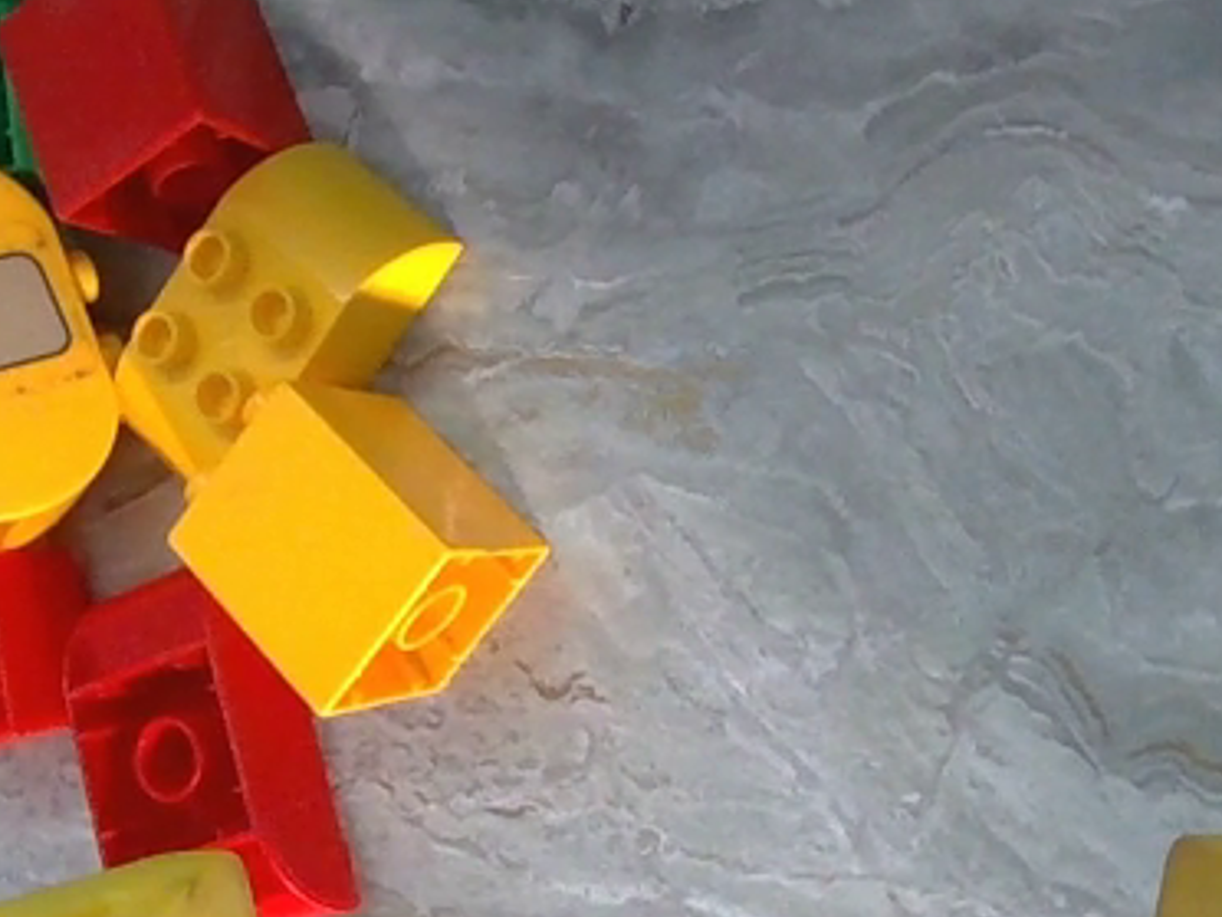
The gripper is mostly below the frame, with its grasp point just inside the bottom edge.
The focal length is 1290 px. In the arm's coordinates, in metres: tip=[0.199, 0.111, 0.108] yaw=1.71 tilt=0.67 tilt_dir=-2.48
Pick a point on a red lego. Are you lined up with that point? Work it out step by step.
Red lego: pixel (152, 90)
Where the gripper would land if lowered vertically: (952, 746)
Gap right in the picture ~ -0.112 m
Gap up in the picture ~ 0.103 m
Picture right, in the arm's axes = (cos(yaw), sin(yaw)) = (cos(1.71), sin(1.71)) = (-0.139, 0.990)
Picture up, in the arm's axes = (-sin(yaw), cos(yaw)) = (-0.990, -0.139)
Move = gap right * picture right + gap up * picture up = -0.112 * (-0.139, 0.990) + 0.103 * (-0.990, -0.139) = (-0.086, -0.125) m
Target = tip + move = (0.199, 0.111) + (-0.086, -0.125) = (0.113, -0.014) m
Distance to move = sqrt((-0.086)**2 + (-0.125)**2) = 0.152 m
Lined up (within 0.02 m)? 0.152 >= 0.02, so no
